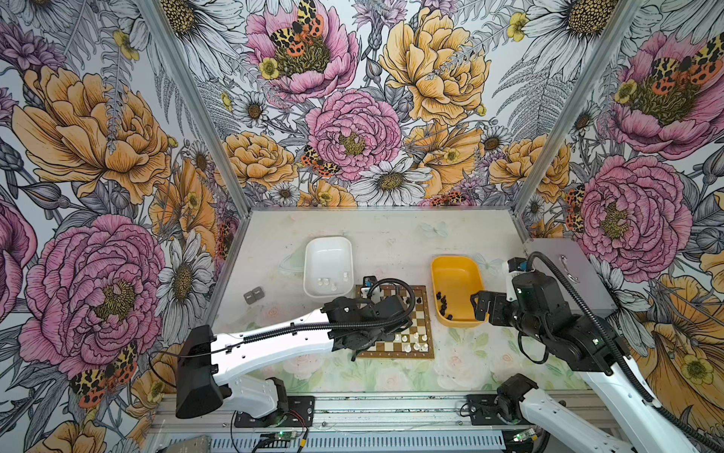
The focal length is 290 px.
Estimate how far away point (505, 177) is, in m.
1.178
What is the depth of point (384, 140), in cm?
104.5
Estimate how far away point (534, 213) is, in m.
1.184
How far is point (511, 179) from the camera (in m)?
1.184
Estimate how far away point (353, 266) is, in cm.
97.7
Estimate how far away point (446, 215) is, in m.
1.270
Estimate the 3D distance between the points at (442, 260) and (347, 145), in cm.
54.1
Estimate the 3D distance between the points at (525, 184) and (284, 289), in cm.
104.9
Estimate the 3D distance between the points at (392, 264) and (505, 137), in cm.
61.6
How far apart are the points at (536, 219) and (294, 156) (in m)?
0.999
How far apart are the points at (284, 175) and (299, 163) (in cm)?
9.4
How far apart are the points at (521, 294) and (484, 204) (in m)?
0.858
